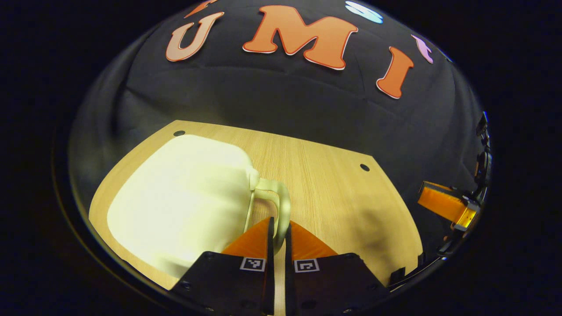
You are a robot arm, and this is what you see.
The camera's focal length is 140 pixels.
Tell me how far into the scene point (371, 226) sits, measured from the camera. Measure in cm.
31

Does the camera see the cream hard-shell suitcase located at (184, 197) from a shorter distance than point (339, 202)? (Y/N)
Y.

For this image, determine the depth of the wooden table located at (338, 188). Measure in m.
0.44

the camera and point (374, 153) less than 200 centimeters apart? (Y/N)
Y.

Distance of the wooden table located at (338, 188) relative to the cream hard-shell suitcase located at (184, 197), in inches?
17

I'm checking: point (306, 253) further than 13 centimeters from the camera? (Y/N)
N.

